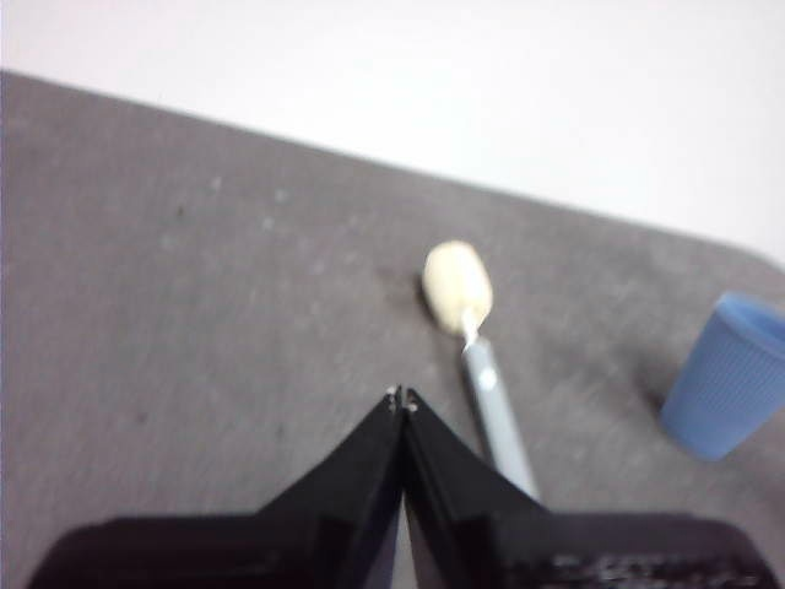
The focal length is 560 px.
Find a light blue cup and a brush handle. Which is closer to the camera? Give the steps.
Light blue cup: at (729, 389), depth ≈ 41.0 cm
Brush handle: at (503, 436), depth ≈ 35.2 cm
Comparison: 35.2 < 41.0
Answer: brush handle
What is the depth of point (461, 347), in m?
0.455
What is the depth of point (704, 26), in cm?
78.2
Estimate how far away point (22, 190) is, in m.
0.439
